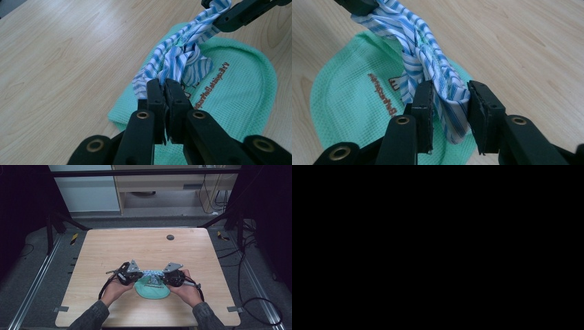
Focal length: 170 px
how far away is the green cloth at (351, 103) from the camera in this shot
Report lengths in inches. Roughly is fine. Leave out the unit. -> 6
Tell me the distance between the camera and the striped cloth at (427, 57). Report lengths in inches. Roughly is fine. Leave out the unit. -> 4
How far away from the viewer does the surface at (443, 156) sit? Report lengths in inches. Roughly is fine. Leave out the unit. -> 6
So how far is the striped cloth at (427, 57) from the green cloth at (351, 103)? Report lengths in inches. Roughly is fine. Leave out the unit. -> 4
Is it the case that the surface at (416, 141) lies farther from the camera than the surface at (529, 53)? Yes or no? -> No.
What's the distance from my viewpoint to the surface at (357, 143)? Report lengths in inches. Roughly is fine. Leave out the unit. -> 6
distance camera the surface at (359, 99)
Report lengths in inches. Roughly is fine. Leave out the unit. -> 6
